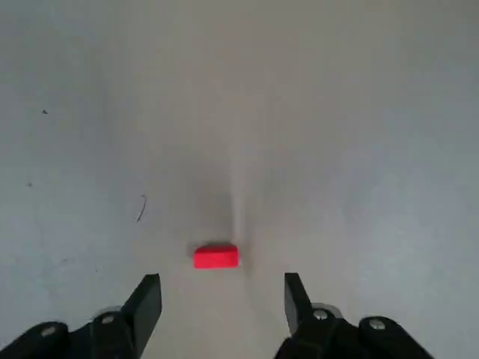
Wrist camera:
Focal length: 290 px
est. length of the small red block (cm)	3.1
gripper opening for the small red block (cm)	1.7
